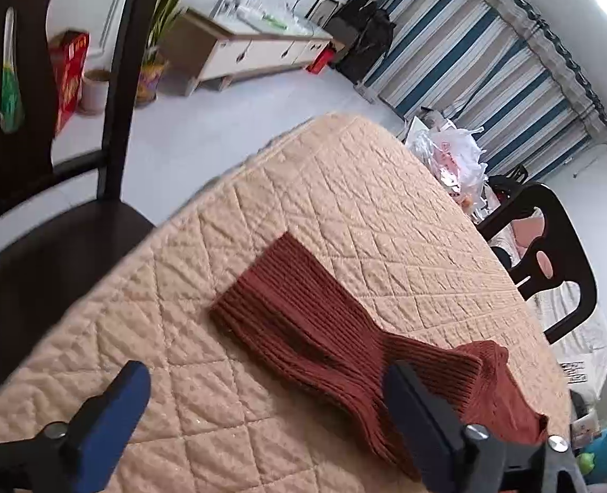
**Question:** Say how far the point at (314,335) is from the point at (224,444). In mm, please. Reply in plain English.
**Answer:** Approximately 67 mm.

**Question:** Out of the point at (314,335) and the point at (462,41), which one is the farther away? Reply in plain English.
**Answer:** The point at (462,41).

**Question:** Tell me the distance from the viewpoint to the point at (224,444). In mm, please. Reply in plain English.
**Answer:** That's 110 mm.

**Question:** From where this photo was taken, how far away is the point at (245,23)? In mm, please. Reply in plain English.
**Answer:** About 1335 mm from the camera.

